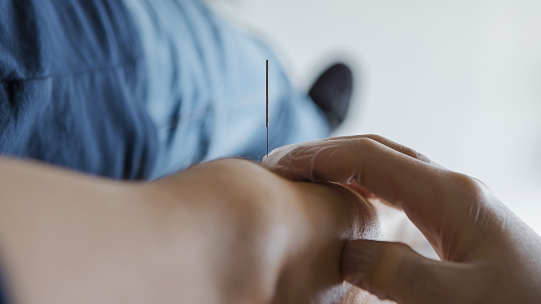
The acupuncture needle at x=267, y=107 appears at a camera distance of 18 centimetres.
